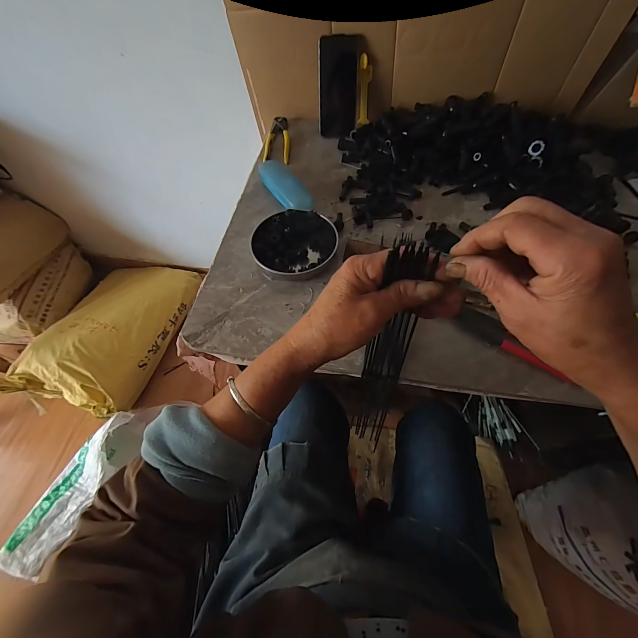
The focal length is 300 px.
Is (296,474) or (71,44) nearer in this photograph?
(296,474)

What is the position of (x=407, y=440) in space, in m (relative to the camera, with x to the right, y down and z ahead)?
(0.170, 0.232, 0.580)

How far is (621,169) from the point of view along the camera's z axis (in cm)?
59.9

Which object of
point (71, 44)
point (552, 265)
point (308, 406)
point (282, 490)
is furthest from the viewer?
point (71, 44)

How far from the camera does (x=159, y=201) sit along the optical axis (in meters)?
1.219

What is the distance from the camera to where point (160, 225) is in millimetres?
1317

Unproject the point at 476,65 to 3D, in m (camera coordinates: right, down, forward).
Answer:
(0.313, -0.504, 0.604)

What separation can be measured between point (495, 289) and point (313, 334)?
129mm

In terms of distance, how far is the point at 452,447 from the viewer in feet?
1.777

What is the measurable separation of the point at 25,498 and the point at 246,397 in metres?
1.444

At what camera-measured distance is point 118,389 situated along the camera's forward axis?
3.540 ft

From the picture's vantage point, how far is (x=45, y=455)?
1143 mm

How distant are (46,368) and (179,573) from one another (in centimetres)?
117.6

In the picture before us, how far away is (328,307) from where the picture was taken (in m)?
0.234

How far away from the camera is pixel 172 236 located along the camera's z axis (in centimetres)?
134.1

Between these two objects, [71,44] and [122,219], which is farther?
[122,219]

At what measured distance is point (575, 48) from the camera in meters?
0.553

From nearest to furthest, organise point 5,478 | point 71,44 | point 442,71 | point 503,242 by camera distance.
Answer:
point 503,242 → point 442,71 → point 71,44 → point 5,478

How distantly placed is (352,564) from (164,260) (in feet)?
4.715

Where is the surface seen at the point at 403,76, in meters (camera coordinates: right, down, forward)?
(0.178, -0.512, 0.640)

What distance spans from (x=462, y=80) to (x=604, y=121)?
1.088ft

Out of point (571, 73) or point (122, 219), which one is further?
point (122, 219)

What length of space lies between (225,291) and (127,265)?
4.212 ft
